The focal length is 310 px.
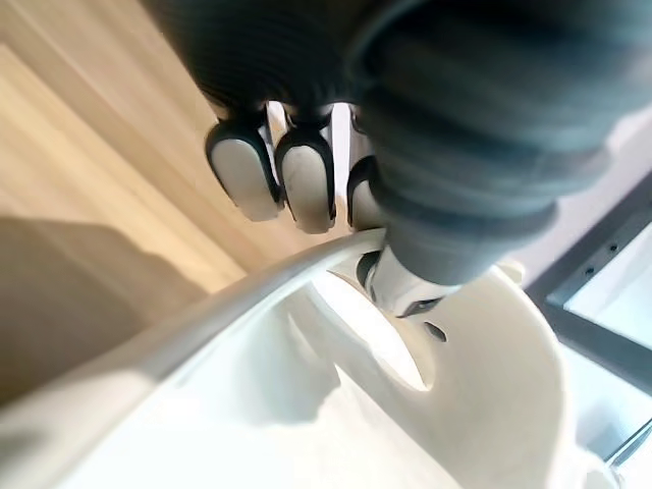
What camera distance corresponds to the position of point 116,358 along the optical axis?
3.56 inches

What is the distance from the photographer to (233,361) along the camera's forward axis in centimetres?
10.5

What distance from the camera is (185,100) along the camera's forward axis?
0.12m

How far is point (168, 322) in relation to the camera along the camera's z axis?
10.6 centimetres

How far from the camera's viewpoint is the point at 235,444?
0.11 meters

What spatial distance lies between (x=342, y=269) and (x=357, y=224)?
31mm

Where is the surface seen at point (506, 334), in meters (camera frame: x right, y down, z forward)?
(0.062, 0.030, 0.112)

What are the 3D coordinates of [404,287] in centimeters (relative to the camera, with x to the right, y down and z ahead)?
(1.8, 0.9, 8.0)

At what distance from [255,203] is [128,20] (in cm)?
7.9

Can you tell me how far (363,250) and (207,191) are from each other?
8.0 centimetres

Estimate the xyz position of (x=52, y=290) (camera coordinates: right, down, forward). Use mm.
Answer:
(-79, 11, 85)

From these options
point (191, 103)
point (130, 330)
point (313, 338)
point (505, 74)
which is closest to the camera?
point (505, 74)

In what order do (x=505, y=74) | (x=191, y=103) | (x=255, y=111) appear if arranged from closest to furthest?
(x=505, y=74)
(x=255, y=111)
(x=191, y=103)

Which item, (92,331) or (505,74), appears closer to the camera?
(505,74)

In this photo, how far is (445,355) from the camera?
5.51 inches

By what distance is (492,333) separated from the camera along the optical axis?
11.5 centimetres

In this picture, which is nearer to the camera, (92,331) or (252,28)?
(252,28)

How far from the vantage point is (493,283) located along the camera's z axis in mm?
106

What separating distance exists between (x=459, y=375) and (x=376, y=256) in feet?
0.27

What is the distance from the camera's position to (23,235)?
0.08 metres

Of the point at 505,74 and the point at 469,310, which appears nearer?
the point at 505,74

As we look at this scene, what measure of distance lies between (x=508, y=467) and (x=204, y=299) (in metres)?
0.14

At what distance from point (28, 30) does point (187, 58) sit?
3.21 inches
